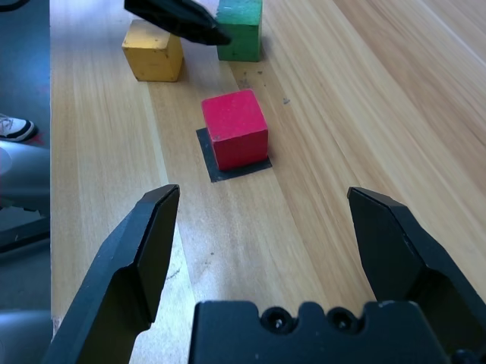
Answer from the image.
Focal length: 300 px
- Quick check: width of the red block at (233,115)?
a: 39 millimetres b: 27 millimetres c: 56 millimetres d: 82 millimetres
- a
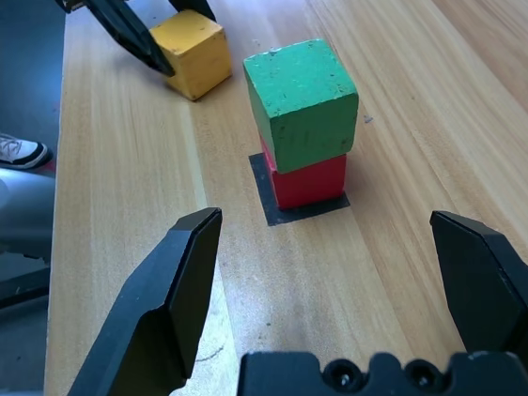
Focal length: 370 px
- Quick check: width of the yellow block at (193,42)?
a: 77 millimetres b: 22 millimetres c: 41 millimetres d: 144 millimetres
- c
